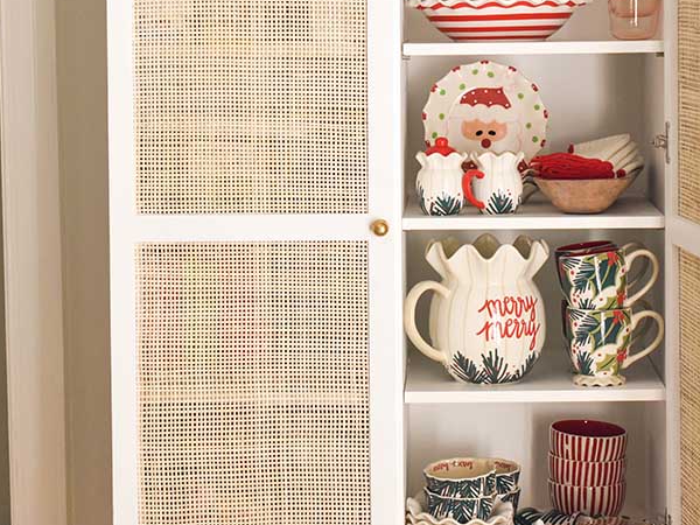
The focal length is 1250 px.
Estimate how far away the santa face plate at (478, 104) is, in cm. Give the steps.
Endpoints: (422, 110), (547, 110)
True size ≈ 22.8 cm
Apparent size = 547 − 422 = 125 px
Distance = focal length × true size ÷ apparent size = 1250 × 22.8 ÷ 125 = 228.0 cm
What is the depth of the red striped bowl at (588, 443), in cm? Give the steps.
Endpoints: (549, 438), (627, 442)
True size ≈ 14.3 cm
Apparent size = √((627 − 549)² + (442 − 438)²) = 78 px
Distance = focal length × true size ÷ apparent size = 1250 × 14.3 ÷ 78 = 229.2 cm
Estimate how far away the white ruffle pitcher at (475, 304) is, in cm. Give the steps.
Endpoints: (402, 312), (545, 312)
True size ≈ 24.8 cm
Apparent size = 545 − 402 = 143 px
Distance = focal length × true size ÷ apparent size = 1250 × 24.8 ÷ 143 = 216.8 cm
